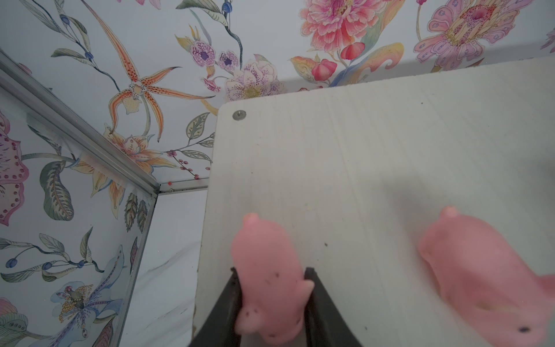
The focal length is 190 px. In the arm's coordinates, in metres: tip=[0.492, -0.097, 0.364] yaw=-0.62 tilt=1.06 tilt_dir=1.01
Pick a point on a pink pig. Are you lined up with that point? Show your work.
Pink pig: at (490, 287)
Where the gripper would land if it went straight down: (276, 280)
Gap right in the image ≈ 0.079 m
Gap up in the image ≈ -0.005 m
Image right, in the arm's axes = (cos(yaw), sin(yaw)) = (cos(-0.62), sin(-0.62)) = (0.814, -0.581)
Image up, in the arm's axes = (-sin(yaw), cos(yaw)) = (0.581, 0.814)
Move = gap right * image right + gap up * image up = 0.079 * (0.814, -0.581) + (-0.005) * (0.581, 0.814) = (0.061, -0.050) m
Goal = tip + move = (0.492, -0.097) + (0.061, -0.050) = (0.553, -0.147) m
Length of the move = sqrt(0.061^2 + (-0.050)^2) = 0.079 m
Lined up (within 0.02 m)? 0.079 >= 0.02, so no
